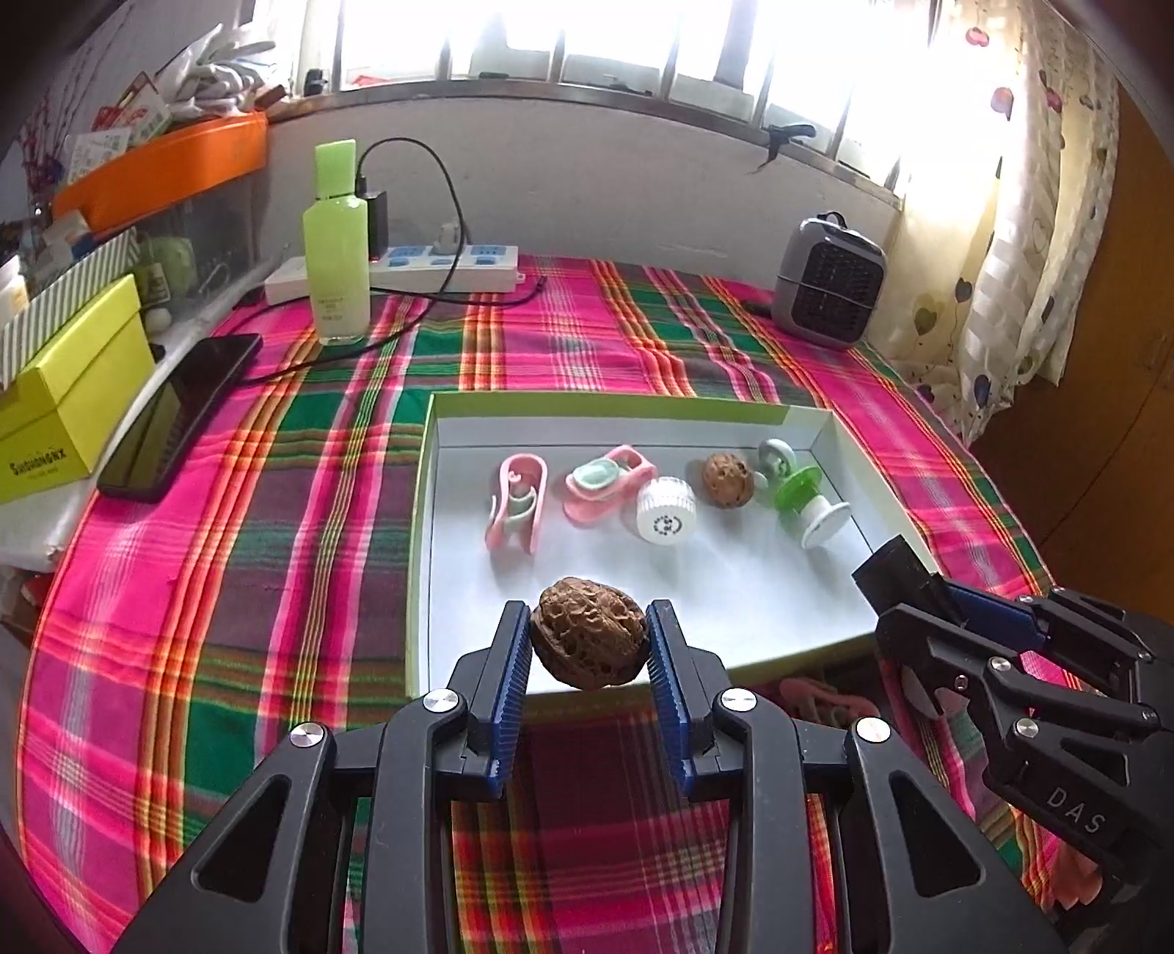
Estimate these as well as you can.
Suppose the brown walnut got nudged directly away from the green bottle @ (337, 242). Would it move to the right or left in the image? right
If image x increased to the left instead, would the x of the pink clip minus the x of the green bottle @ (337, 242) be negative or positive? negative
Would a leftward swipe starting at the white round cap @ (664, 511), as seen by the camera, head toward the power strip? yes
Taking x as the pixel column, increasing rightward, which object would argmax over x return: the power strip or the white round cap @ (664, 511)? the white round cap
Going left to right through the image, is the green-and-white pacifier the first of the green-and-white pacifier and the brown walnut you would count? no
